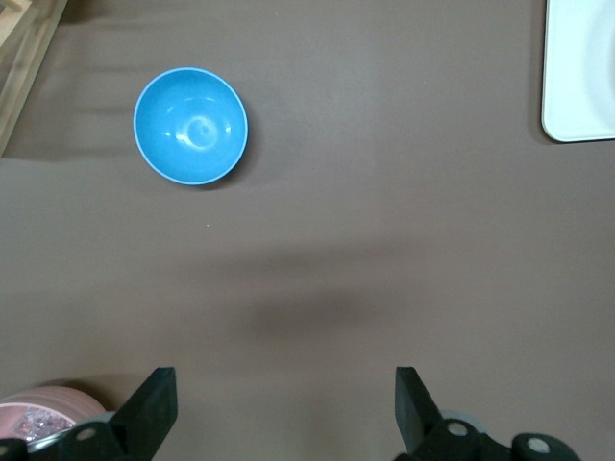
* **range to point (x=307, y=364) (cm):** 55.2
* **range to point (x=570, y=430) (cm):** 58.1
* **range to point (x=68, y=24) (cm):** 46.2
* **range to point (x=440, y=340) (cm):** 54.9
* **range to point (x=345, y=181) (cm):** 50.5
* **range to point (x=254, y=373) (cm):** 55.3
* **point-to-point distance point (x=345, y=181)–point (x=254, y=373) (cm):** 31.2
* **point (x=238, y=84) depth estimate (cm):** 48.0
